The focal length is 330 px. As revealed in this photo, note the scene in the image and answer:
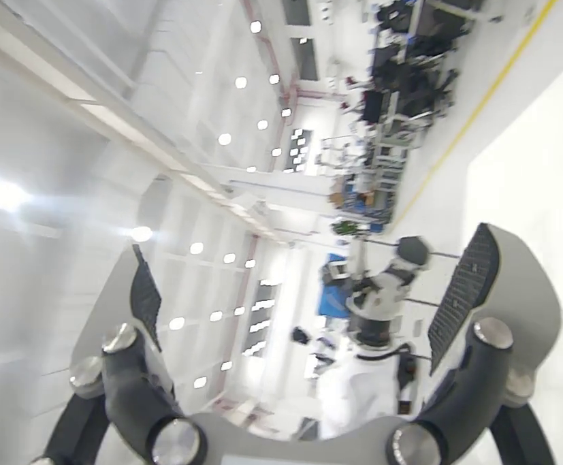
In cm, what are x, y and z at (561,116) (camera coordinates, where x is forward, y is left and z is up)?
(44.0, -40.2, 16.6)

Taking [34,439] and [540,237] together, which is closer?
[540,237]

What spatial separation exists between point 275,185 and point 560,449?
6056mm

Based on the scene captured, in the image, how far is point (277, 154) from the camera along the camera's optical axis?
755.0 cm

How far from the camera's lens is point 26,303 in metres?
3.530

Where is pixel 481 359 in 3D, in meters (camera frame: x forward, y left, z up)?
(0.086, -0.055, -0.034)

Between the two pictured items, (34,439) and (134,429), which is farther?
(34,439)

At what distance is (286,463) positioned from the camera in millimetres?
70

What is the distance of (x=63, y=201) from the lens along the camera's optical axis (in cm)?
367.2

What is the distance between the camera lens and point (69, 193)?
373.0 cm

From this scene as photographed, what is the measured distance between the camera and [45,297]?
3.673 m

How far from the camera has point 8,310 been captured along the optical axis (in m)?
3.340

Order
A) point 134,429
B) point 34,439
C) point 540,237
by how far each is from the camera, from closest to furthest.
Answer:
point 134,429 → point 540,237 → point 34,439

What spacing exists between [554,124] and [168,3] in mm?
5023

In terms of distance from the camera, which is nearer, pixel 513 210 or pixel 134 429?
pixel 134 429

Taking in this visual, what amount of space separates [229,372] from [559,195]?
792.7 centimetres

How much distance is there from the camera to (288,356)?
724.0 centimetres

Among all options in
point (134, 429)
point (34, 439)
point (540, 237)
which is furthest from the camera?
point (34, 439)

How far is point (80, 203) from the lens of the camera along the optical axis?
3816 millimetres

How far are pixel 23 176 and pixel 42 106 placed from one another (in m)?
0.755

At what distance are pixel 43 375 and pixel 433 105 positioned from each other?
5886 mm

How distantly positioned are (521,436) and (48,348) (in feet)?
15.232

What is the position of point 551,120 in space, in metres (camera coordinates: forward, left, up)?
(0.466, -0.409, 0.168)
